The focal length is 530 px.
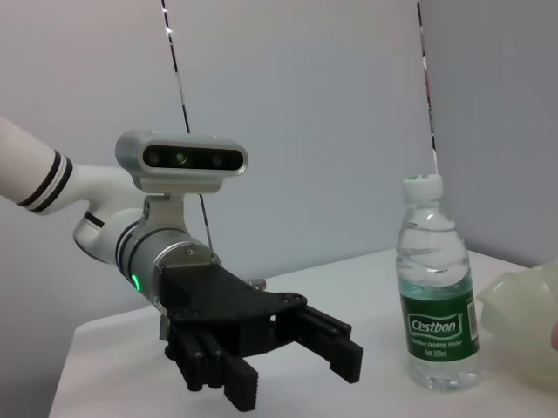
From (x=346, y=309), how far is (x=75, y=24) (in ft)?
1.76

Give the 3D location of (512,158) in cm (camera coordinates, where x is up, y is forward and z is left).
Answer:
(7.1, 71.8, -30.7)

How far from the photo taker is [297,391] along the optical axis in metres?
0.48

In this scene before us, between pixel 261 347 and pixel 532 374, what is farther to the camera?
pixel 532 374

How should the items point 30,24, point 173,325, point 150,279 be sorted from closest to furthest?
point 173,325 → point 150,279 → point 30,24

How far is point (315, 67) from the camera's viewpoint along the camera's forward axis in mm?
835

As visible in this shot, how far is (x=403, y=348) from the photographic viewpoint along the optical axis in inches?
20.89

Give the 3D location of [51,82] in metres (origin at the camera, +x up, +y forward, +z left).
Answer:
(0.178, 0.742, 0.324)

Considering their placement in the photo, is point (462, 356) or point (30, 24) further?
point (30, 24)

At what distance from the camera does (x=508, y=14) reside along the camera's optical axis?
0.67 m

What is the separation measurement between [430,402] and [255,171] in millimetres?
490

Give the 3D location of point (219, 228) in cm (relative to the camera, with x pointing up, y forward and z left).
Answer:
(-2.9, 83.7, 10.4)

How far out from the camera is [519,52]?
26.15 inches

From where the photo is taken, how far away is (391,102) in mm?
875

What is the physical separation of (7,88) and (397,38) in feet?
1.92

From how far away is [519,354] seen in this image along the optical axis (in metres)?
0.46

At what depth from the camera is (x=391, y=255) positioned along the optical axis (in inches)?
34.17

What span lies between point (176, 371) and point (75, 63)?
457 millimetres

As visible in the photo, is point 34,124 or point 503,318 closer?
point 503,318

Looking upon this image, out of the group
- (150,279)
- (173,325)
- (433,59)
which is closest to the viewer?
(173,325)

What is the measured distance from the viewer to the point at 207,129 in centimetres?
80.9

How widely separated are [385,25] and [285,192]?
31.2cm

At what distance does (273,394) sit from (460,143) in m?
0.53
